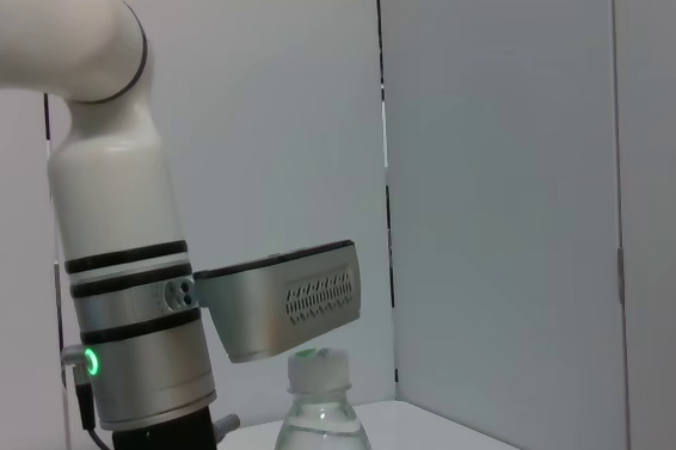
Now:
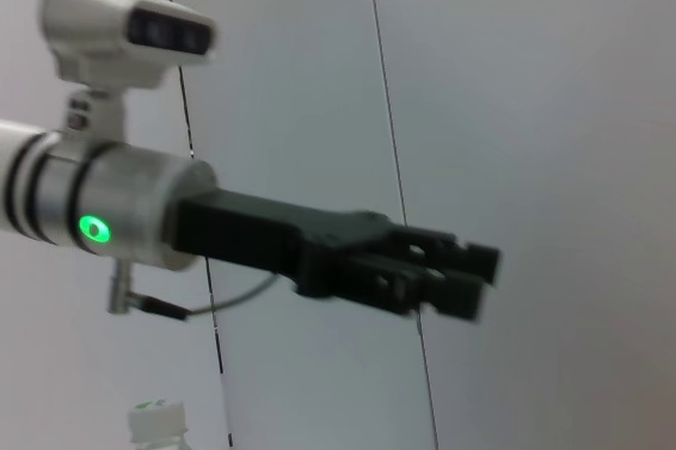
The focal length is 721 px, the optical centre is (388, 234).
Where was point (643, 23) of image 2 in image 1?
out of view
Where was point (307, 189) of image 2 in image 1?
[504, 124]
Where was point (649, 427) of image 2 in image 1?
out of view
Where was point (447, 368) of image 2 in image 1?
[653, 348]
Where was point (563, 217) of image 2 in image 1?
out of view
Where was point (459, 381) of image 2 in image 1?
[667, 366]
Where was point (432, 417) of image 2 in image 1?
[627, 401]
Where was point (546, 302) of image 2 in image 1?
out of view
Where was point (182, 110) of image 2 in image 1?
[378, 32]
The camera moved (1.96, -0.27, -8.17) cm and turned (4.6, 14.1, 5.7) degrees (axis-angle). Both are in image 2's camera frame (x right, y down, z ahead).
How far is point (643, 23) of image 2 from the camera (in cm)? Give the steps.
Same point in image 1: out of view, so can't triangulate
Depth ≈ 53.3 cm
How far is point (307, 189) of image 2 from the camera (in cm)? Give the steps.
Same point in image 1: (504, 124)
Lens distortion: small
Without the rotation = (504, 124) rotated by (-4.6, -14.1, -5.7) degrees = (317, 181)
Disparity in x = 317 - 307 = 10 px
Pixels from centre = 317 - 388 = -71 px
Depth = (focal length * move right - pixels from centre * move ahead) / disparity = (721 * 1.96 - (-71) * (-8.17)) / 10 = (1413.16 - 580.07) / 10 = 833.09 / 10 = 83.3 cm
